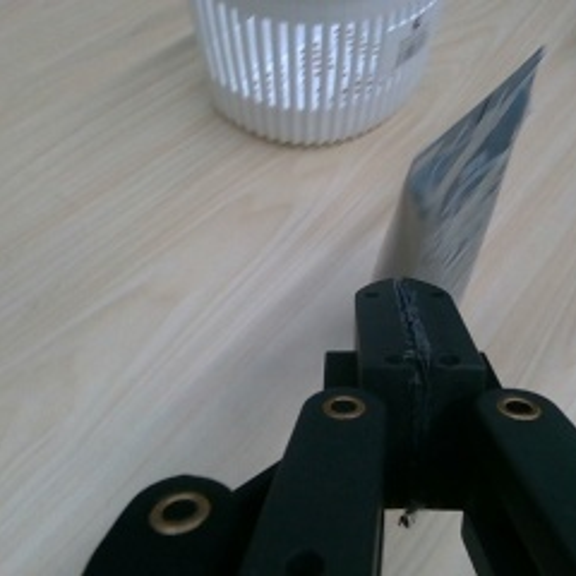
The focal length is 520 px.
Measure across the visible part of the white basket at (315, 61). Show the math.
True span: about 12.0 cm
Opposite edges: (212, 72), (421, 72)
Span in pixels = 421 - 212 = 209 px
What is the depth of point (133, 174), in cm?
29.3
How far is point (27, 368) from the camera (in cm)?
22.9
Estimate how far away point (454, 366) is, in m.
0.081
